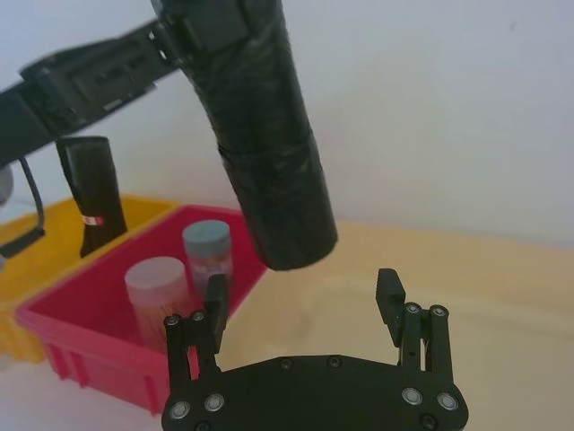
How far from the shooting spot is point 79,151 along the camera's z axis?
373 millimetres

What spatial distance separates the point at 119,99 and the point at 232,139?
49mm

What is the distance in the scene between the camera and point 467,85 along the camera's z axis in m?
0.347

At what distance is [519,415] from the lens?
265 mm

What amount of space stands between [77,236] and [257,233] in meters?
0.431

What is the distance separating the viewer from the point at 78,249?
0.503 meters

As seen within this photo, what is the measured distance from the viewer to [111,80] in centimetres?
12.9

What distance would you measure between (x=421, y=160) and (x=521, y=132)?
0.317ft

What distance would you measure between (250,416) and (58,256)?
0.495 meters

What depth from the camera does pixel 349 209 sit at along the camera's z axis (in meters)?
0.441

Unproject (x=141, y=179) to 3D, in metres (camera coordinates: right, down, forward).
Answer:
(-0.227, -0.056, 0.541)

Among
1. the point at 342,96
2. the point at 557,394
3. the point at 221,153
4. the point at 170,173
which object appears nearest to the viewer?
the point at 221,153

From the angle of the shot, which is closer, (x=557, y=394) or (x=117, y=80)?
(x=117, y=80)

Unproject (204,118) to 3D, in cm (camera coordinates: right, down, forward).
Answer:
(-11.1, -12.6, 46.0)

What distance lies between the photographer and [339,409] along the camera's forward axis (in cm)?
10.0

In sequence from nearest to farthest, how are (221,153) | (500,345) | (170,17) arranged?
(170,17) → (221,153) → (500,345)

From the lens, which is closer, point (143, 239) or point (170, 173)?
point (143, 239)

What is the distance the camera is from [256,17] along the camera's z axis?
13.5cm

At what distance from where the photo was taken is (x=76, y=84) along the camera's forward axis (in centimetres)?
12.5

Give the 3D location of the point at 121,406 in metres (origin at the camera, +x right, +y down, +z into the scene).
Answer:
(-0.132, 0.150, 0.275)

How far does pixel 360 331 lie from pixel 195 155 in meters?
0.313

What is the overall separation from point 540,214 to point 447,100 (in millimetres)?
159
